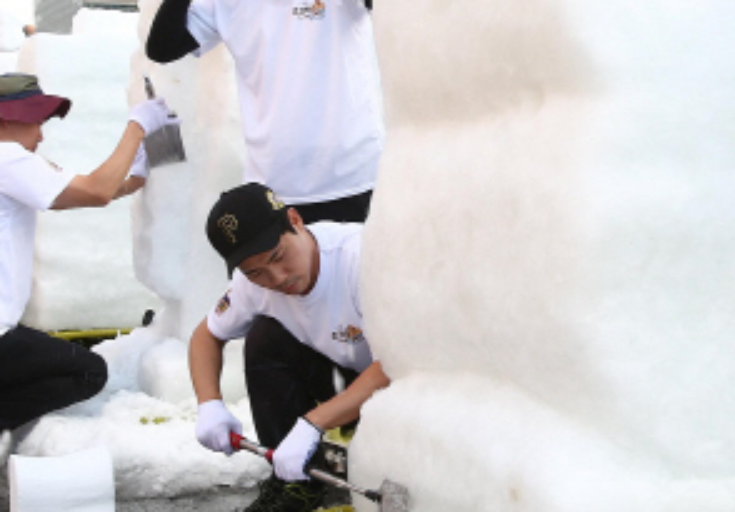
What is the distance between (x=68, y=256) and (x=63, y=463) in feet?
11.6

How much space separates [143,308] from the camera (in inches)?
273

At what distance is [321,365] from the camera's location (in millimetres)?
3638

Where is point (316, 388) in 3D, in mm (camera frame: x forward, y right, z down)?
(3646, -146, 386)

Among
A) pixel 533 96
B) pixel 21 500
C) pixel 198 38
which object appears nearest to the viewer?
pixel 533 96

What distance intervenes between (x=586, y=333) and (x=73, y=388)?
2.60m

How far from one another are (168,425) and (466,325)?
86.3 inches

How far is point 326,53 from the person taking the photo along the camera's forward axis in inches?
157

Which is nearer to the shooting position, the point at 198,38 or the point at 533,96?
the point at 533,96

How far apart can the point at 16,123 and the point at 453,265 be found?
91.4 inches

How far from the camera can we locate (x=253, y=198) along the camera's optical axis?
3191mm

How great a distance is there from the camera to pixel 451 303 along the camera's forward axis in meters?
2.72

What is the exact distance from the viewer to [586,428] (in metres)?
2.38

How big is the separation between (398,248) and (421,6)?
1.89 ft

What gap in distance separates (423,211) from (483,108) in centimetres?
29

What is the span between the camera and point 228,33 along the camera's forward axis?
13.7 ft

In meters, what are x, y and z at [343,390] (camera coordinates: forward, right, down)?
(3.37, -0.06, 0.36)

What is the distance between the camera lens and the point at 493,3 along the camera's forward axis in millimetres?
2540

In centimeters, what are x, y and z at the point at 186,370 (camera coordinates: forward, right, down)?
(497, -71, 45)

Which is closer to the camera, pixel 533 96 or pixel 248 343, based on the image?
pixel 533 96

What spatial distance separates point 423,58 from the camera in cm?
287

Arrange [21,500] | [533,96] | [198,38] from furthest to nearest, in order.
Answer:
1. [198,38]
2. [21,500]
3. [533,96]
